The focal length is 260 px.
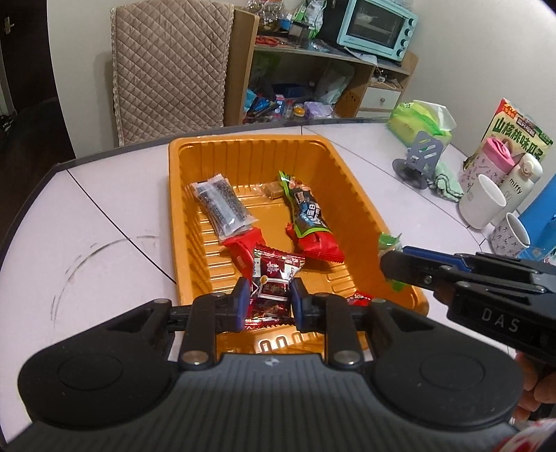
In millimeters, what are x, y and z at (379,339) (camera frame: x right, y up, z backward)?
(36, -40, -75)

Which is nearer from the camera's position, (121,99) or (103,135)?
(121,99)

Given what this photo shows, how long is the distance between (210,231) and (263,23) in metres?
0.91

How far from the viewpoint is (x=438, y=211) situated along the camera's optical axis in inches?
16.27

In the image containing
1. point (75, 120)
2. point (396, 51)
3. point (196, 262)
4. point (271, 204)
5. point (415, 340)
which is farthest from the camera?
point (396, 51)

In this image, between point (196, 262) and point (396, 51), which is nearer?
point (196, 262)

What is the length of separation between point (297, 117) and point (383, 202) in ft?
2.58

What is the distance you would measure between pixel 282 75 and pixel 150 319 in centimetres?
136.5

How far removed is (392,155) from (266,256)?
1.499 feet

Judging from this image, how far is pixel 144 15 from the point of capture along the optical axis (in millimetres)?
570

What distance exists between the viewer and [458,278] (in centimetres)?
10.9

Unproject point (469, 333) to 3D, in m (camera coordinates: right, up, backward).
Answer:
(0.285, -0.163, -0.264)

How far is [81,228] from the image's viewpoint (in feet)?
0.85

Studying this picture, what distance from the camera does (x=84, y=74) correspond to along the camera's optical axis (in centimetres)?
75.9

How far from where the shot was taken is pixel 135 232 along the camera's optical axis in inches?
10.85

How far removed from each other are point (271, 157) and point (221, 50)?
0.72 m

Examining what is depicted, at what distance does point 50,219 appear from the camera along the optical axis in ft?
0.83

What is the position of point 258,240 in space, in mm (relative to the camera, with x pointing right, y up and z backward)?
(-14, -21, -268)

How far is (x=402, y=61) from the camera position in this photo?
1.04 m

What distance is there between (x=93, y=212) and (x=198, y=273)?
0.597ft

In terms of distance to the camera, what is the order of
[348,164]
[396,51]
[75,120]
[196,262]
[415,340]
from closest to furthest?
[415,340]
[196,262]
[348,164]
[75,120]
[396,51]

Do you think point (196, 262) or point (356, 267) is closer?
point (196, 262)

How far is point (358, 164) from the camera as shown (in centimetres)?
44.5
